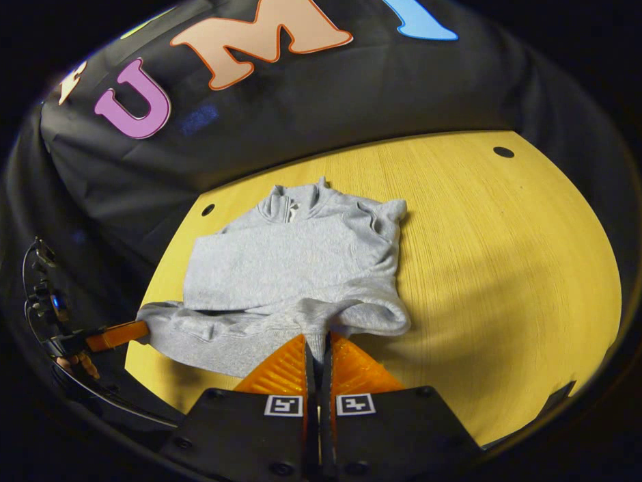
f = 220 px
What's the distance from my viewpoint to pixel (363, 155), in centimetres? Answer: 50.9
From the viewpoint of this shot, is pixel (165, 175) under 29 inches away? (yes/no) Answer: Yes.
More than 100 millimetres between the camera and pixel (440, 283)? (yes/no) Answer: Yes.
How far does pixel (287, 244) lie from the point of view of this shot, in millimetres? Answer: 366
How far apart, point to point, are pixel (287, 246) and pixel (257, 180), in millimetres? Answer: 363
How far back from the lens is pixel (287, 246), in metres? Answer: 0.362
